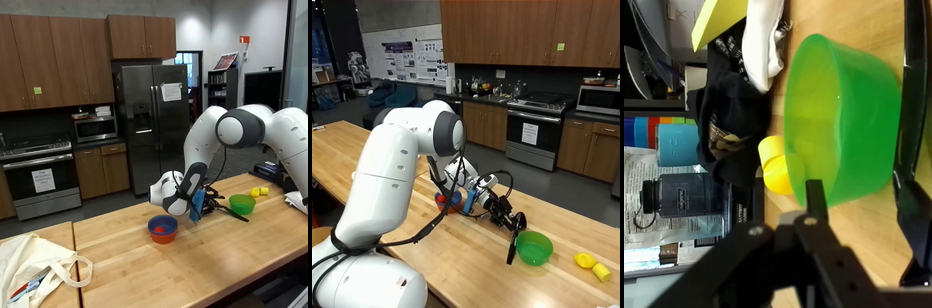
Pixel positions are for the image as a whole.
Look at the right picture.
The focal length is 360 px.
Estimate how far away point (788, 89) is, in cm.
29.2
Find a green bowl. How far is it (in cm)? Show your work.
Pixel: (869, 116)
Edge pixels: (831, 207), (849, 47)
Apparent size = √((849 - 831)² + (207 - 47)²) = 161 px
Real size ≈ 9.7 cm
Distance = focal length · real size / apparent size = 360 · 9.7 / 161 = 21.7 cm
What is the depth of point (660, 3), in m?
0.739
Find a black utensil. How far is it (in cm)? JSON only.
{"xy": [914, 87], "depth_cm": 20.0}
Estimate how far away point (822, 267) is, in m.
0.092
